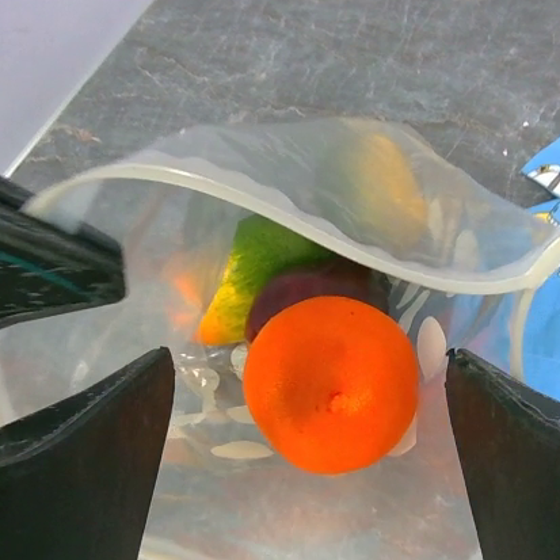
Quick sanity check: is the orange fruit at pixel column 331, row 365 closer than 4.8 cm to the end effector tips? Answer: no
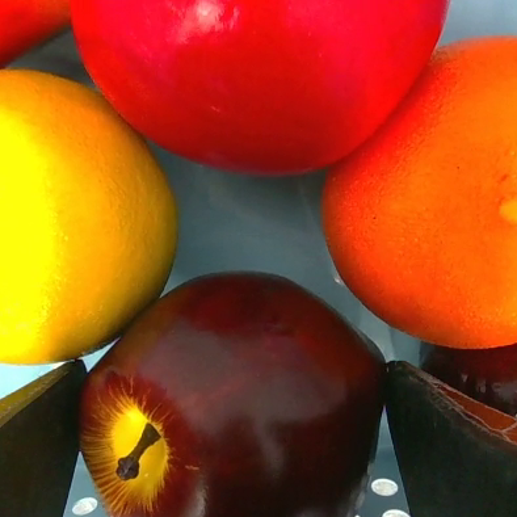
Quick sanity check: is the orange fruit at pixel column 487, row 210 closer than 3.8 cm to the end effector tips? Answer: no
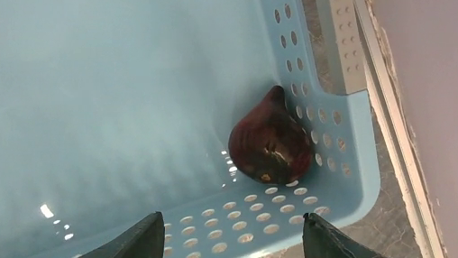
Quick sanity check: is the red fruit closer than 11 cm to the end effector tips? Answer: yes
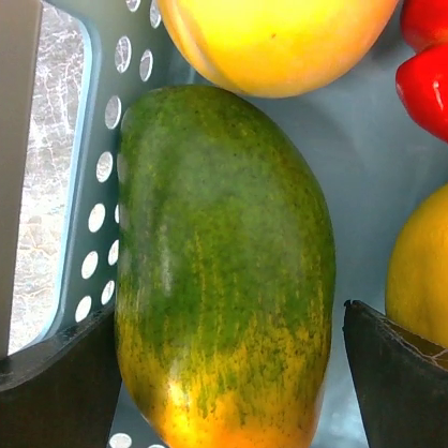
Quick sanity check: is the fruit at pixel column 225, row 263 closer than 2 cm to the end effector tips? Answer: no
